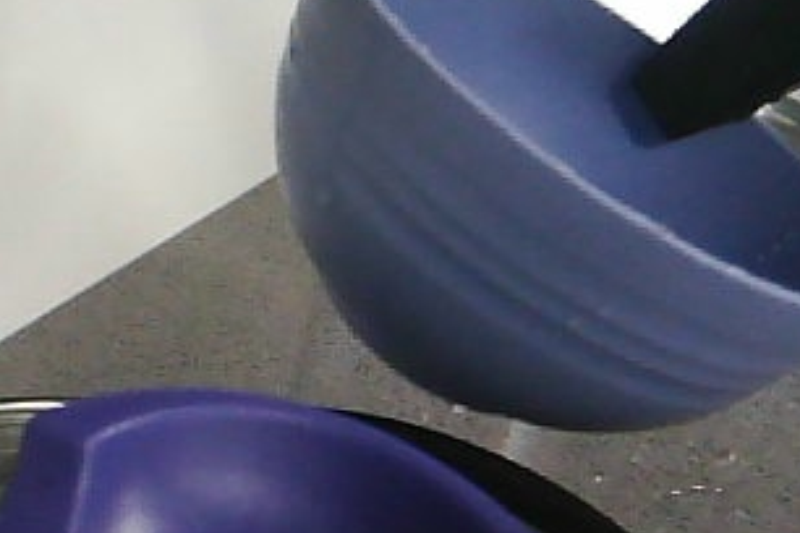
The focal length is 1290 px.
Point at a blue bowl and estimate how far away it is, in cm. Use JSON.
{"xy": [558, 265], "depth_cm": 23.6}
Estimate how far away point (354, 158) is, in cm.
25.4
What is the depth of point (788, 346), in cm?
24.7
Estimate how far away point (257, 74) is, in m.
0.70
